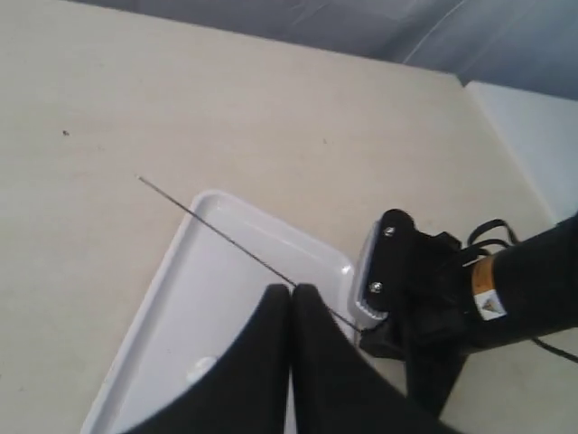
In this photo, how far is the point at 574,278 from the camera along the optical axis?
23.0cm

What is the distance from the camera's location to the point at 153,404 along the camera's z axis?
32.2 cm

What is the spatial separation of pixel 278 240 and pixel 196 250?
90 mm

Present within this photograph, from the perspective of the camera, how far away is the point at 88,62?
1.538ft

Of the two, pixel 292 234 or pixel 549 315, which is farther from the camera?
pixel 292 234

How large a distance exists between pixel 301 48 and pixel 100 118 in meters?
0.360

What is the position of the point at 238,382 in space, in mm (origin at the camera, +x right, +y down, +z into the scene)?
(-8, 30, 72)

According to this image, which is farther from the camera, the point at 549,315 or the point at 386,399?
the point at 549,315

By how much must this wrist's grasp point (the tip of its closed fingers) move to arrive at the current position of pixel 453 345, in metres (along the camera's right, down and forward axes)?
(0.107, 0.065, 0.173)

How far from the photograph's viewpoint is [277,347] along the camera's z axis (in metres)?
0.085

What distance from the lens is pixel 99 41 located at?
49.3 centimetres

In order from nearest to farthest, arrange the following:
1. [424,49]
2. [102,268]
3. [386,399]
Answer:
[386,399], [102,268], [424,49]

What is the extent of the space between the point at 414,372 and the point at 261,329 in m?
0.230

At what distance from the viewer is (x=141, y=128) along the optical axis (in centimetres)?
45.4

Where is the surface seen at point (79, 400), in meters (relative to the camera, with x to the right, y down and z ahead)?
(-0.140, 0.137, 0.303)

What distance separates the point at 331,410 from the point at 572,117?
1.256 meters

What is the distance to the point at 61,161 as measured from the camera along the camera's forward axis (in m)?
0.392

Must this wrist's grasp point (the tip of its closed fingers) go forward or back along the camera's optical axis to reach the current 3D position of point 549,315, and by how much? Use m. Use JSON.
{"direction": "forward", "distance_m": 0.126}

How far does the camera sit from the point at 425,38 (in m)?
0.901

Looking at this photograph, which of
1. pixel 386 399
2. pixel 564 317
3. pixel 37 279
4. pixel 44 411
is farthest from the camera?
pixel 37 279

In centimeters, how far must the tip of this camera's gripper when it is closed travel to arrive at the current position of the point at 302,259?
34.1

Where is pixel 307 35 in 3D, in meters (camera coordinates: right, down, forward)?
(0.036, -0.290, 0.807)

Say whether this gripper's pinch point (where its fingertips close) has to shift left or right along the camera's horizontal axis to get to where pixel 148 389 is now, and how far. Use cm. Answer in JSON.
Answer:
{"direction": "left", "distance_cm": 10.3}

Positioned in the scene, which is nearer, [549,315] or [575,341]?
[549,315]

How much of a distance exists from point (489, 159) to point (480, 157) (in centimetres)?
2.4

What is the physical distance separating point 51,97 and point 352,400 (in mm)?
442

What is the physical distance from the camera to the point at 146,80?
1.624 feet
